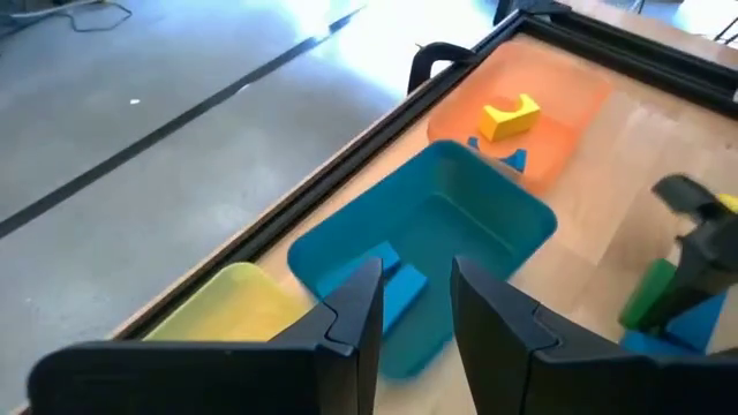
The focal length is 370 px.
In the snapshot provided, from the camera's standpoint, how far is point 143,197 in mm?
1399

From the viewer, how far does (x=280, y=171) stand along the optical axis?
1.488 meters

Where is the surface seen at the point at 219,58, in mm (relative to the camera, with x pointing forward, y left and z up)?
(1917, 789, 793)

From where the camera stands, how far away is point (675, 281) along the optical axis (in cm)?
27.1

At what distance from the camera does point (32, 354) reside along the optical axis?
1075 millimetres

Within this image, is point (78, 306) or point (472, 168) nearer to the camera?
point (472, 168)

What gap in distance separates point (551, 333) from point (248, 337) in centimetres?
28.1

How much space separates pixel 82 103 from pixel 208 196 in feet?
2.904

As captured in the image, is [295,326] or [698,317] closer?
[295,326]

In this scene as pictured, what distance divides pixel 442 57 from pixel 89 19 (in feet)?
8.249

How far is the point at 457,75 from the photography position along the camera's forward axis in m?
0.473

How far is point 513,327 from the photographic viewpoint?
0.065 metres

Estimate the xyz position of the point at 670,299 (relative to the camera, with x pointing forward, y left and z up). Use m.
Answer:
(0.278, -0.224, -0.066)

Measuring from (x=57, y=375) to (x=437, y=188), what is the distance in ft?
1.162

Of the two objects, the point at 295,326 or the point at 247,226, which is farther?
the point at 247,226

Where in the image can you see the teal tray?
[462, 231]

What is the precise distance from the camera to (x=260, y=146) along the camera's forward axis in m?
1.562

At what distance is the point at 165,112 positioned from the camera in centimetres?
167.1
